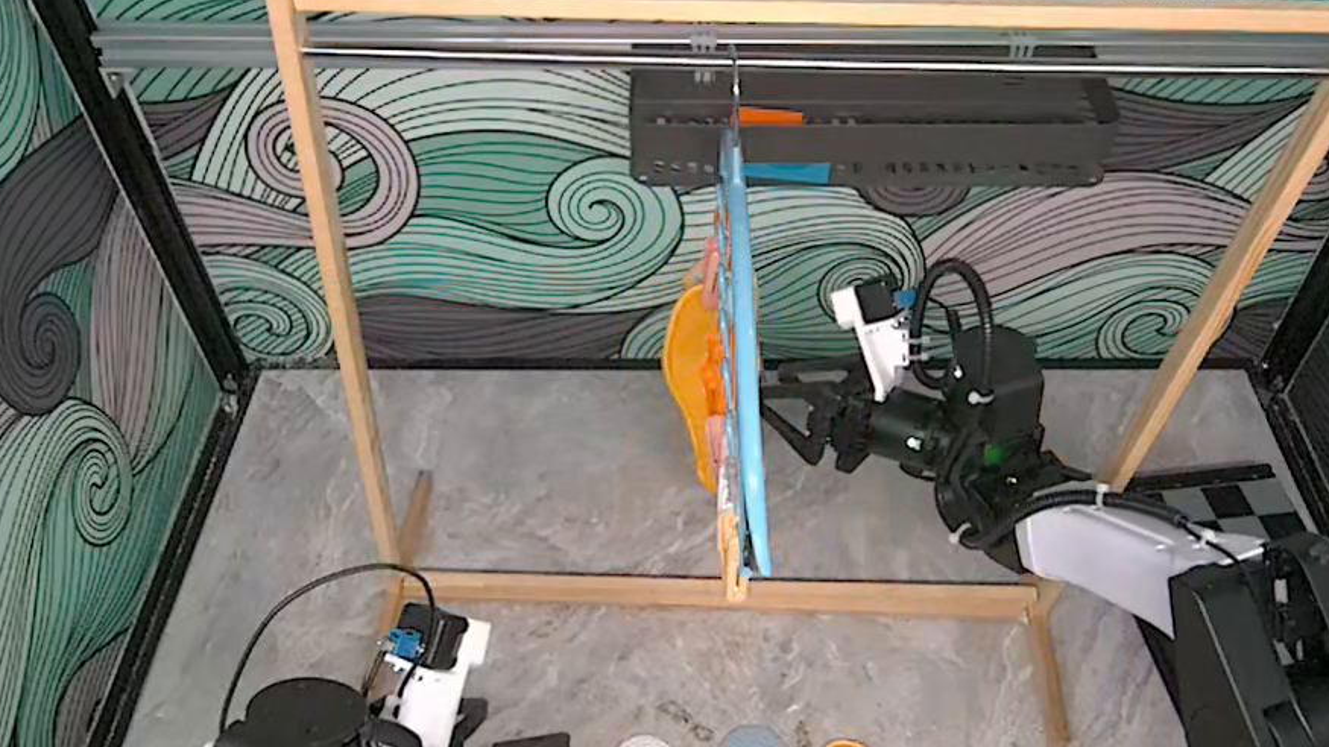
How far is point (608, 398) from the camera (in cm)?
121.2
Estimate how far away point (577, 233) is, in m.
1.16
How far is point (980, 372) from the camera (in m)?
0.77
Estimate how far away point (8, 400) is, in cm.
89.2
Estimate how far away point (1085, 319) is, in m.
1.24
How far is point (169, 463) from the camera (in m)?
1.16
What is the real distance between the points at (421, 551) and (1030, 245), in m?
0.70
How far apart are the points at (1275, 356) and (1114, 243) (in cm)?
25.7
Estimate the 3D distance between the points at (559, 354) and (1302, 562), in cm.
86.0
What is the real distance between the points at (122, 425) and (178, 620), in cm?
19.8
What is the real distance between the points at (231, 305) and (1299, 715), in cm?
109.1
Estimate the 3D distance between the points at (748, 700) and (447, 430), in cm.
45.1
